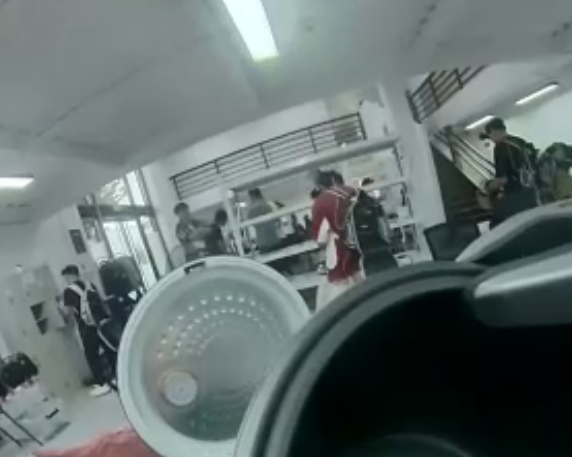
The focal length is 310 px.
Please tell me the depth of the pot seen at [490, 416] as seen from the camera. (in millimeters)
Looking through the camera, the pot seen at [490, 416] is about 136 millimeters away.
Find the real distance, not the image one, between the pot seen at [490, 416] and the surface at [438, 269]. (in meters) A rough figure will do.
Straight-line distance, the pot seen at [490, 416] to the surface at [438, 269]: 0.09 meters.
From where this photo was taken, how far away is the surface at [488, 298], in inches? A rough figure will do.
The estimated depth of the surface at [488, 298] from the camera is 5 inches.
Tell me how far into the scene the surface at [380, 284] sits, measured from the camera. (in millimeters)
The surface at [380, 284] has a depth from the camera of 133 millimeters.
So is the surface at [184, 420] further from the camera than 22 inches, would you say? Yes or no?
No
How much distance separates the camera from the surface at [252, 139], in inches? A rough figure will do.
The camera sees the surface at [252, 139] at a depth of 186 inches.
